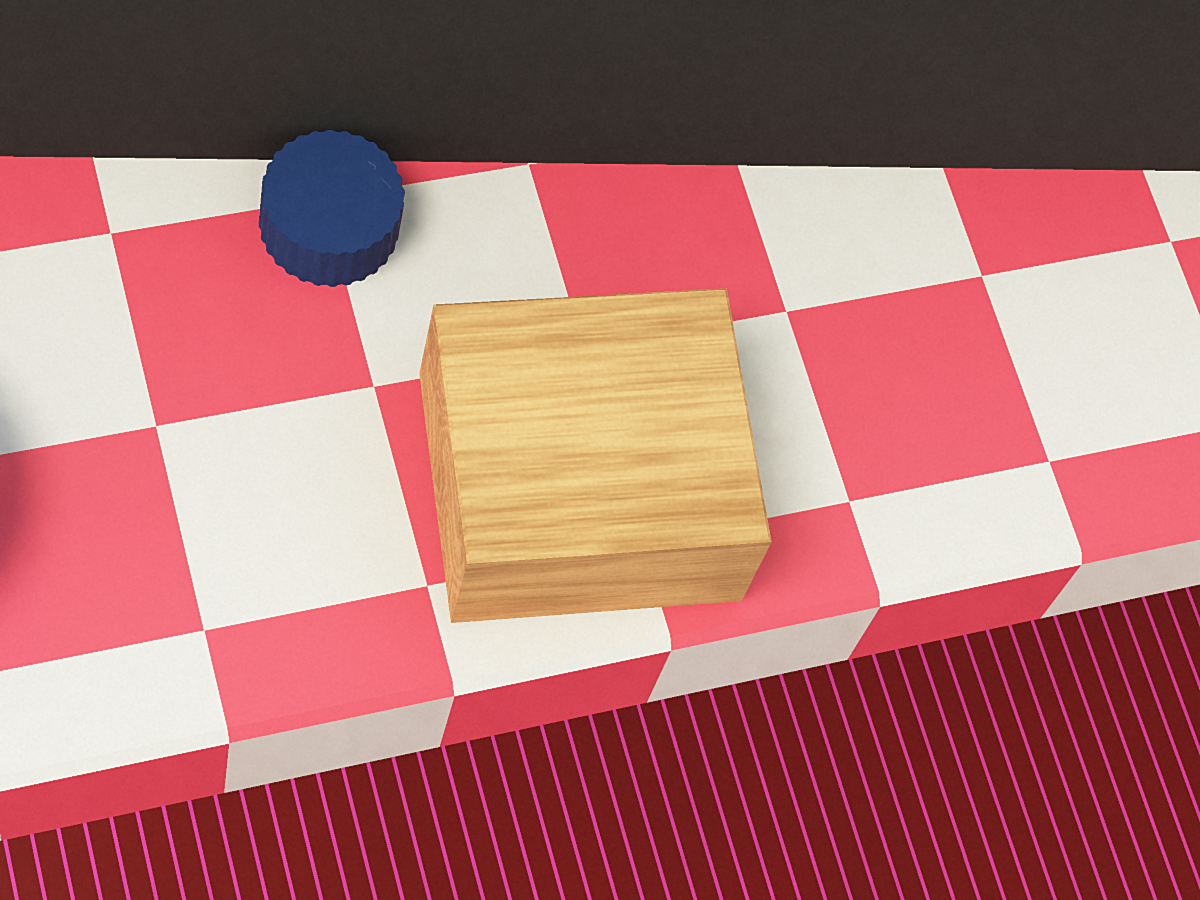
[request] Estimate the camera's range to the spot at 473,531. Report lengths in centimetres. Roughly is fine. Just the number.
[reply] 48
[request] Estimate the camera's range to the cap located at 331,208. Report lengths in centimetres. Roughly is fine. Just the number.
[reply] 51
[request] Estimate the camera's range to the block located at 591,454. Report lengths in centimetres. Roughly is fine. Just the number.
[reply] 49
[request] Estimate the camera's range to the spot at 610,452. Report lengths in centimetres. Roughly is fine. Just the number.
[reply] 49
